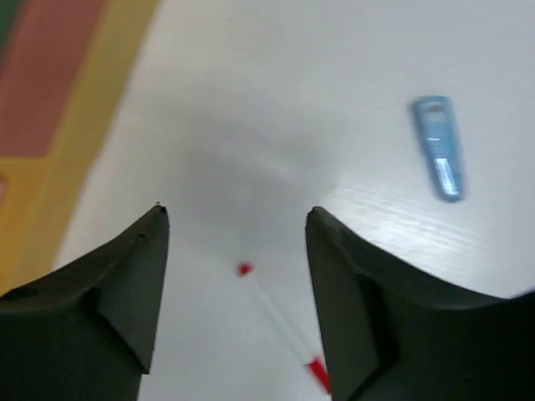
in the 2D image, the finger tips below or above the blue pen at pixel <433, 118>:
below
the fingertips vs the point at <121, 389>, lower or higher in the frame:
higher
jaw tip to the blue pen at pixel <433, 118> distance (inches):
9
